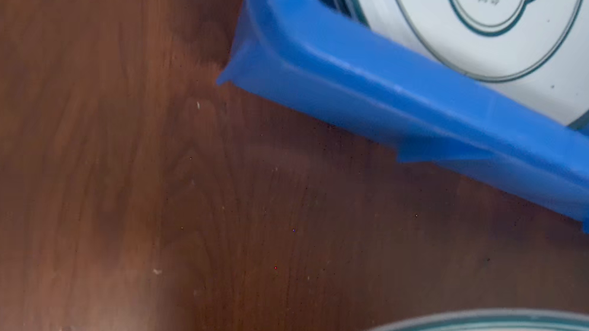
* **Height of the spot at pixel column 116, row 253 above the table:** 0.000 meters
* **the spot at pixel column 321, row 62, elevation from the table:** 0.097 meters
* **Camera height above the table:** 0.187 meters
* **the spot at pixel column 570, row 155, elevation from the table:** 0.098 meters
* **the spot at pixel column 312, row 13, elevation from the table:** 0.098 meters
